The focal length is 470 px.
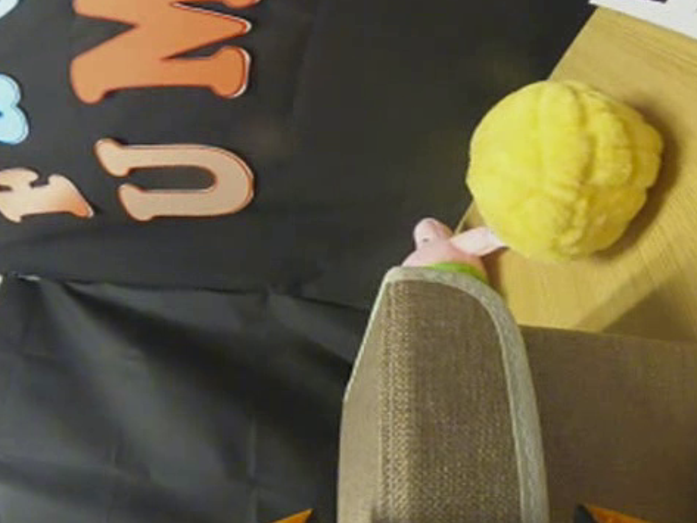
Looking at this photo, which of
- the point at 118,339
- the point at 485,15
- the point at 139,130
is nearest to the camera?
the point at 485,15

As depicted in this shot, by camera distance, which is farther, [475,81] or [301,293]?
[301,293]

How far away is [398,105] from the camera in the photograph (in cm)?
59.9

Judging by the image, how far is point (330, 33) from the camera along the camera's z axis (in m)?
0.515

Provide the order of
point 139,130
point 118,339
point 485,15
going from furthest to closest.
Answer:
point 118,339
point 139,130
point 485,15

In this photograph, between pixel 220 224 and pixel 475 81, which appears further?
pixel 220 224

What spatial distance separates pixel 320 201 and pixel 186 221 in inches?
10.88

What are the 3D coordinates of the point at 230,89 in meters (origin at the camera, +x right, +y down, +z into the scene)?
(-0.168, -0.249, 0.607)

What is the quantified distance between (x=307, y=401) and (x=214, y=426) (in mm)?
242

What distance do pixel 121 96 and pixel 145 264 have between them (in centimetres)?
47.6

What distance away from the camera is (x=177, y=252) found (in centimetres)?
95.5

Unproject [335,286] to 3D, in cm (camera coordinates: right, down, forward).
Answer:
(-2.8, 5.8, 104.9)

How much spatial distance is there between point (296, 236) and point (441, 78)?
1.515 ft

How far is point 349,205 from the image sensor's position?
2.672 feet

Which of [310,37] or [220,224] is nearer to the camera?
[310,37]

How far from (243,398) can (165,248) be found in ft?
1.322

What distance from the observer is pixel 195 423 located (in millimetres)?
989

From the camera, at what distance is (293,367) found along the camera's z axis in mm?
1131

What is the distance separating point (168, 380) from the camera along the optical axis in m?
1.019

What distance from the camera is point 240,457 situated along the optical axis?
3.221ft

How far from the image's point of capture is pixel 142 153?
712 millimetres

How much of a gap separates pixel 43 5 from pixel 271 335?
3.024ft

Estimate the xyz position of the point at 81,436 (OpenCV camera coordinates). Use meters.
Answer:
(-0.631, 0.383, 0.877)
